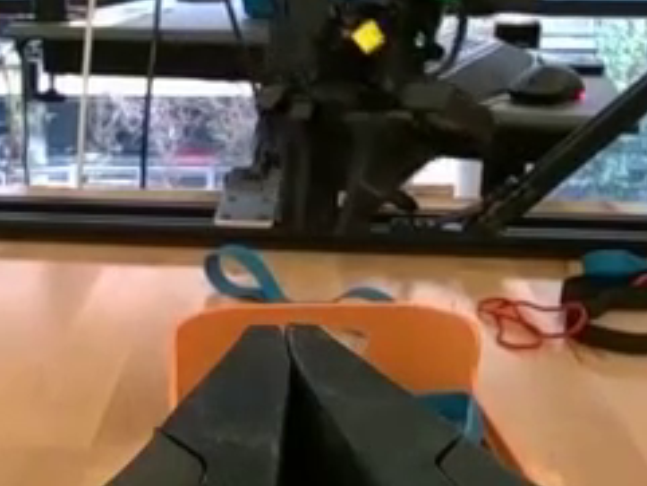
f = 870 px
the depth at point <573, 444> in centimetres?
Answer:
47.2
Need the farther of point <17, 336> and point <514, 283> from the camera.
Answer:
point <514, 283>
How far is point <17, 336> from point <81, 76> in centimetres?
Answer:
59.7
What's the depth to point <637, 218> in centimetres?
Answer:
79.1
